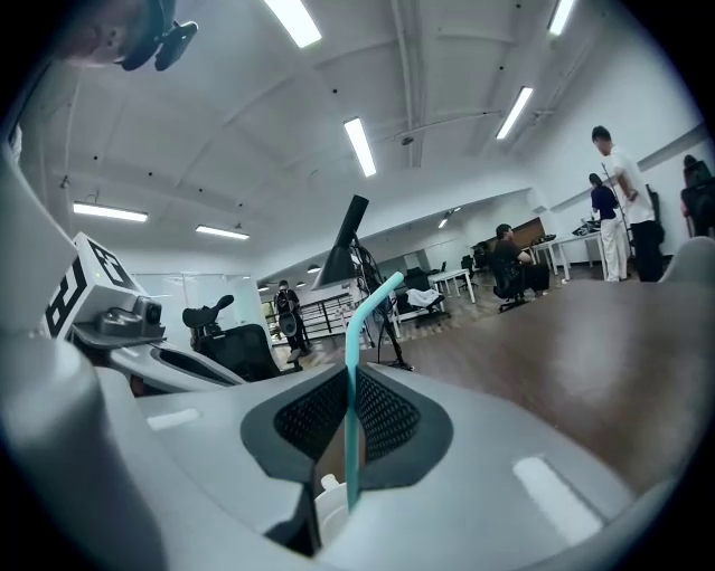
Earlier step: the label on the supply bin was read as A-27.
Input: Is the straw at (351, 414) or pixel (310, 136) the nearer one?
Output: the straw at (351, 414)
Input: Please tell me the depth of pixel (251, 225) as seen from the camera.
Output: 4.14 m
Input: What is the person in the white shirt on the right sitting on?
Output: Nothing; that person is standing.
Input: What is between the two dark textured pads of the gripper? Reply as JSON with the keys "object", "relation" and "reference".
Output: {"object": "teal bent straw", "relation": "between", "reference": "dark gripper pads"}
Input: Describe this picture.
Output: A fisheye view from a gripper shows a bent teal straw between its dark jaws, with a brown tabletop and several people in a bright, white-walled room beyond.
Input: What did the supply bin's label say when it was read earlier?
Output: A-27
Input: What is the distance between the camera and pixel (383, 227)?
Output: 3.81 m
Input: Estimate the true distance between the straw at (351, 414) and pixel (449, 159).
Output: 4.86 m
